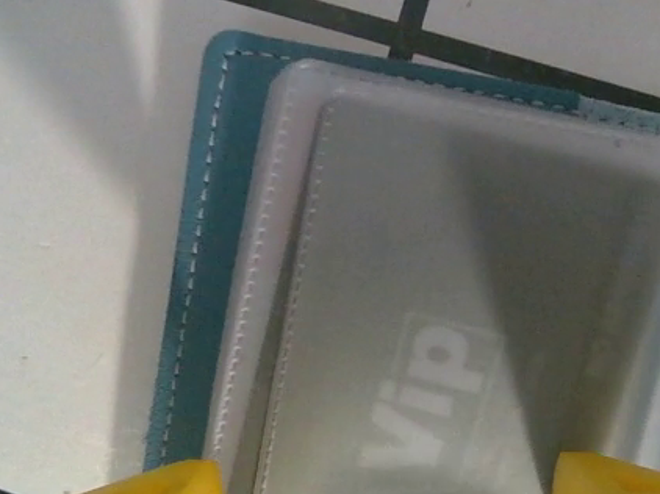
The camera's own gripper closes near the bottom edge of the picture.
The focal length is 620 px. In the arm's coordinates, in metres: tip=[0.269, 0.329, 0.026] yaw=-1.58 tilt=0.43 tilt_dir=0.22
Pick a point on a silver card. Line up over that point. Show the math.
Silver card: pixel (451, 399)
Where the gripper would land: (388, 476)
Offset right in the image ≈ 0.010 m
Offset up in the image ≈ 0.013 m
Image right, in the arm's axes = (cos(yaw), sin(yaw)) = (cos(-1.58), sin(-1.58)) = (-0.009, -1.000)
Image up, in the arm's axes = (-sin(yaw), cos(yaw)) = (1.000, -0.009)
Move = offset right × image right + offset up × image up = 0.010 × (-0.009, -1.000) + 0.013 × (1.000, -0.009) = (0.013, -0.010) m
New position = tip + move = (0.269, 0.329) + (0.013, -0.010) = (0.282, 0.319) m
Length of the move = √(0.013² + (-0.010)²) = 0.016 m
Already lined up (within 0.02 m)? 0.016 < 0.02, so yes
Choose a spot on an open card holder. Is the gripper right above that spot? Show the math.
Open card holder: pixel (208, 272)
Where the gripper would land: (388, 476)
Offset right in the image ≈ -0.030 m
Offset up in the image ≈ 0.034 m
Image right, in the arm's axes = (cos(yaw), sin(yaw)) = (cos(-1.58), sin(-1.58)) = (-0.009, -1.000)
Image up, in the arm's axes = (-sin(yaw), cos(yaw)) = (1.000, -0.009)
Move = offset right × image right + offset up × image up = -0.030 × (-0.009, -1.000) + 0.034 × (1.000, -0.009) = (0.034, 0.030) m
New position = tip + move = (0.269, 0.329) + (0.034, 0.030) = (0.303, 0.359) m
Length of the move = √(0.034² + 0.030²) = 0.045 m
Lined up (within 0.02 m)? 0.045 ≥ 0.02, so no
